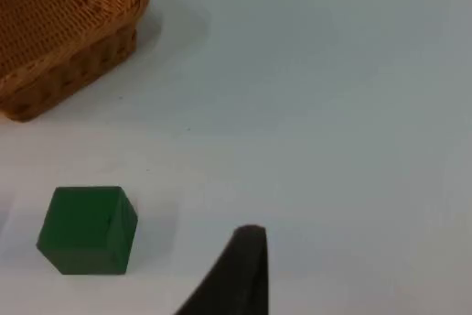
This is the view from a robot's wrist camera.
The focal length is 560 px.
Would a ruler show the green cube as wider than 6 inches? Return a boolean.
False
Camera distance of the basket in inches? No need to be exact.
24 inches
